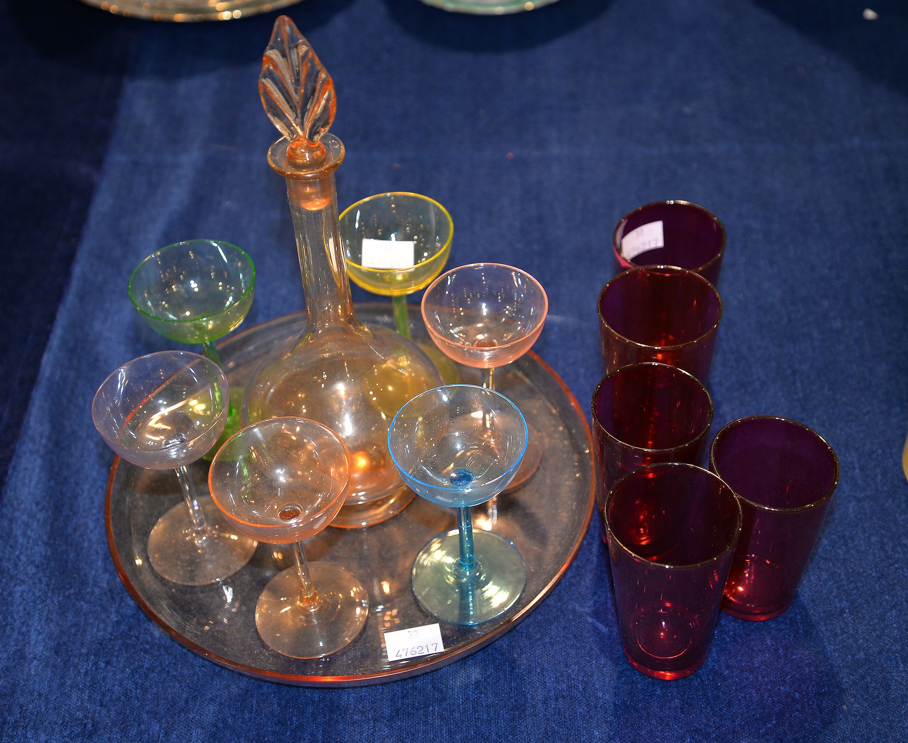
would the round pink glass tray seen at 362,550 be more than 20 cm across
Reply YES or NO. YES
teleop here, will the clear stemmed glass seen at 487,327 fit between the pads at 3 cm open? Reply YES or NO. NO
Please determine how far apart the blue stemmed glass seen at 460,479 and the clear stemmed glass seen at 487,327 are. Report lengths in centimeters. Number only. 11.2
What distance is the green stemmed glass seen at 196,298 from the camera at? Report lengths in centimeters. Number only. 80.1
